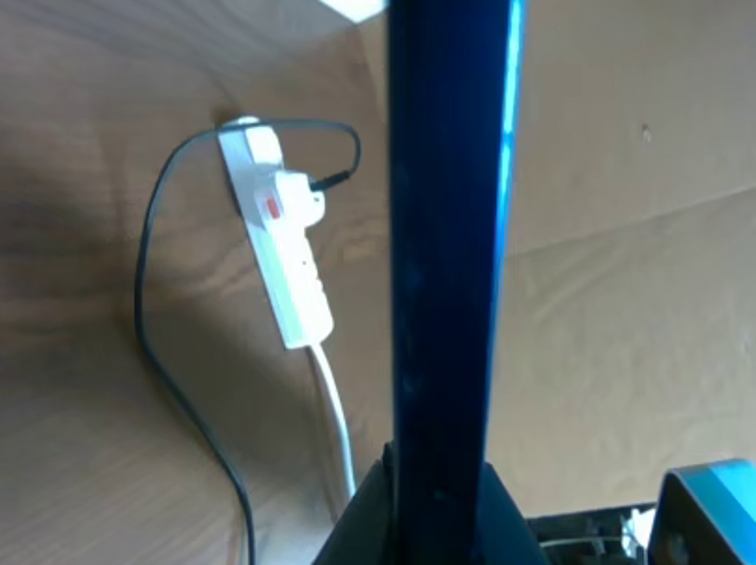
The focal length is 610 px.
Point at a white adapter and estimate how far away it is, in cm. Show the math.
Position in the image: (280, 206)
Endpoints: (257, 128), (326, 337)
Apparent size = sqrt((326 - 257)^2 + (337 - 128)^2) = 220 px
Real size ≈ 19.7 cm
Distance = focal length * real size / apparent size = 610 * 19.7 / 220 = 54.6 cm
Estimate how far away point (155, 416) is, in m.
0.388
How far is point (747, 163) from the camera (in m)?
0.789
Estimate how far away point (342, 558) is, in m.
0.064
